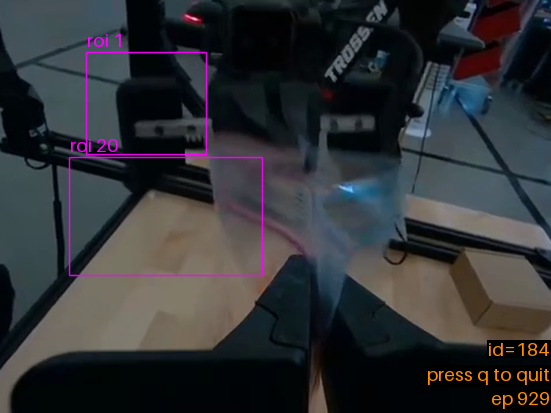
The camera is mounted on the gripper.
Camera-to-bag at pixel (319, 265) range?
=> Around 0.3 ft.
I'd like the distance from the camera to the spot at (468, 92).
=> Around 12.8 ft.
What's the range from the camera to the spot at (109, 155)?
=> Around 2.2 ft.
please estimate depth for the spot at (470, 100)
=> Around 12.7 ft.
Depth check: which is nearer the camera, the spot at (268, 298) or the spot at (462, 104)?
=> The spot at (268, 298).
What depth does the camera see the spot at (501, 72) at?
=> Around 13.4 ft.
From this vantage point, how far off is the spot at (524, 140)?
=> Around 11.0 ft.
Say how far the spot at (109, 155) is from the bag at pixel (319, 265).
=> Around 2.2 ft.
